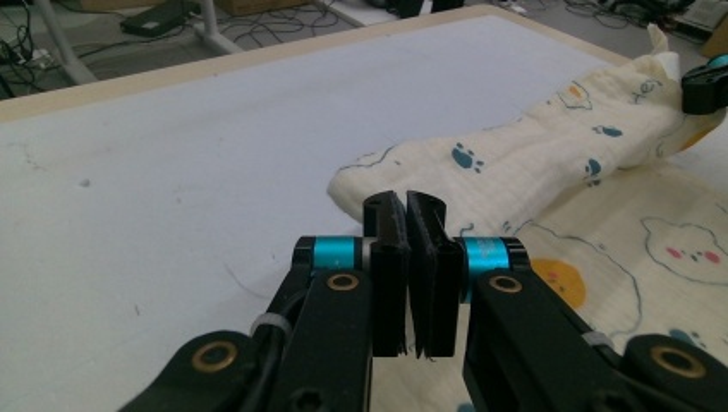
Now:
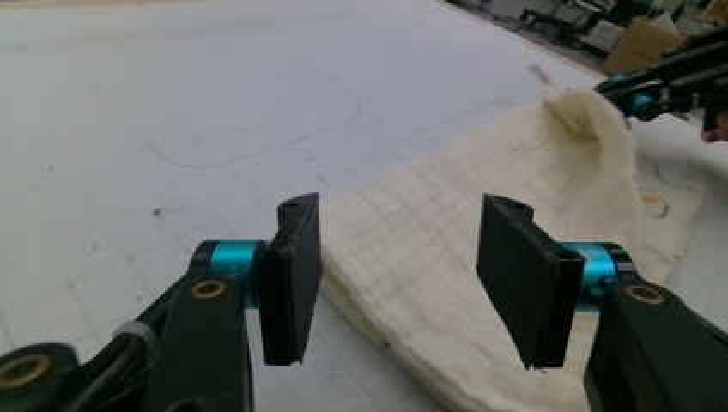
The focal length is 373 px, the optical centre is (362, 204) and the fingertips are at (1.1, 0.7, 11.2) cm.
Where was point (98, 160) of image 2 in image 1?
[180, 296]
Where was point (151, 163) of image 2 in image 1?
[232, 297]
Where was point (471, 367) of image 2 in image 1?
out of view
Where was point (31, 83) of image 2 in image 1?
[119, 195]
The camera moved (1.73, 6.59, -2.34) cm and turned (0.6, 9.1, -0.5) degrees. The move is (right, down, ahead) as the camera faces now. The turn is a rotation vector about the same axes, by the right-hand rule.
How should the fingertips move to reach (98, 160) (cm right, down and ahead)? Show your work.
Match in image 1: (180, 296)
Lens distortion: small
Corrected for the turn = (180, 296) rotated by (-0.6, -9.1, 0.5) degrees = (98, 307)
Disparity in y = 307 - 160 = 147 px
Pixels from centre = 307 - 204 = 103 px
Depth = (focal length * move down - pixels from centre * move ahead) / disparity = (373 * 6.59 - 103 * (-2.34)) / 147 = (2458.07 - (-241.02)) / 147 = 2699.09 / 147 = 18.4 cm
Right of the camera ≈ -13.2 cm
Down from the camera ≈ -2.2 cm
From the fingertips = (right, down, depth) - fingertips = (-13.2, -2.2, 18.4) - (1.1, 0.7, 11.2) = (-14.3, -2.9, 7.2) cm
Is that point where the fingertips would close? no
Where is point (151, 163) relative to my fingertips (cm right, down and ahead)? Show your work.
Match in image 1: (232, 297)
Lens distortion: small
Corrected for the turn = (232, 297) rotated by (-0.6, -9.1, 0.5) degrees = (160, 307)
Disparity in y = 307 - 163 = 144 px
Pixels from centre = 307 - 204 = 103 px
Depth = (focal length * move down - pixels from centre * move ahead) / disparity = (373 * 6.59 - 103 * (-2.34)) / 144 = (2458.07 - (-241.02)) / 144 = 2699.09 / 144 = 18.7 cm
Right of the camera = (x - centre x) * depth / focal length = (151 - 362) * 18.7 / 373 = -10.6 cm
Down from the camera = (y - centre y) * depth / focal length = (163 - 204) * 18.7 / 373 = -2.1 cm
From the fingertips = (right, down, depth) - fingertips = (-10.6, -2.1, 18.7) - (1.1, 0.7, 11.2) = (-11.7, -2.8, 7.5) cm
Is that point where the fingertips would close? no
